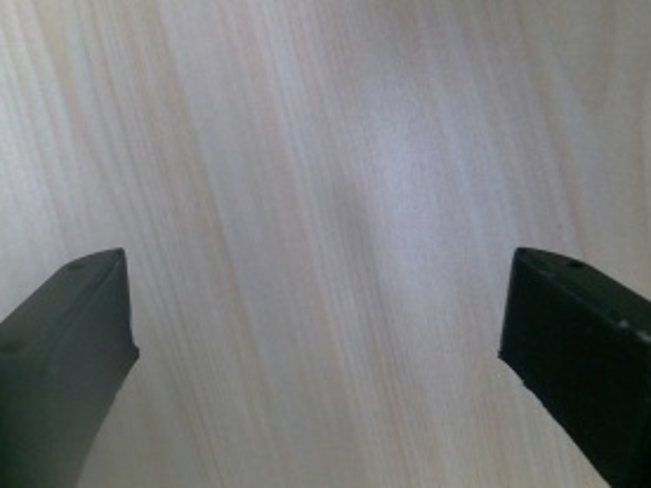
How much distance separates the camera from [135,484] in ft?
0.621

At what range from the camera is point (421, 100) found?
176 mm

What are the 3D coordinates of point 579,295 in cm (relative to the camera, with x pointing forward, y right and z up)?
(8.2, 3.8, -0.8)

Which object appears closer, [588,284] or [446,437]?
[588,284]

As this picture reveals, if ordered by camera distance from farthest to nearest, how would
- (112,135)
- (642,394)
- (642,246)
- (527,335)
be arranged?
(642,246) → (112,135) → (527,335) → (642,394)

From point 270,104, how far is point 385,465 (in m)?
0.140

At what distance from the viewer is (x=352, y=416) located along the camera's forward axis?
193mm

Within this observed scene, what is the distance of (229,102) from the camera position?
17.0 centimetres

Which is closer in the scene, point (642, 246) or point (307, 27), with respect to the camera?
point (307, 27)

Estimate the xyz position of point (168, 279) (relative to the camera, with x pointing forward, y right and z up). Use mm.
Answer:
(177, -56, -13)

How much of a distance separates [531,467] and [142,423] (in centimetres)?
14.9

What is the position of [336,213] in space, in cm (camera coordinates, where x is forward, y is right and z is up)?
(18.0, 0.3, 1.1)

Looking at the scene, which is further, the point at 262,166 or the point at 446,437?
the point at 446,437

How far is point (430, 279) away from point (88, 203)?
0.123 m

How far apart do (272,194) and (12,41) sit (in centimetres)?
10.0

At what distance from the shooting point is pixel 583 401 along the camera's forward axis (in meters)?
0.081

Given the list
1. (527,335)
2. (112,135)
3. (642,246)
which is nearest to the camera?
(527,335)

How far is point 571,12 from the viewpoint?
6.87 inches

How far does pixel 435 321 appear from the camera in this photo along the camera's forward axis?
189 millimetres

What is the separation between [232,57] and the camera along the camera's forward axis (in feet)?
0.551

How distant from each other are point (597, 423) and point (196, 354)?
13.6cm

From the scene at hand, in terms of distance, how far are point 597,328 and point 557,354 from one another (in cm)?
1.1

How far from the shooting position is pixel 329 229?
0.181 m
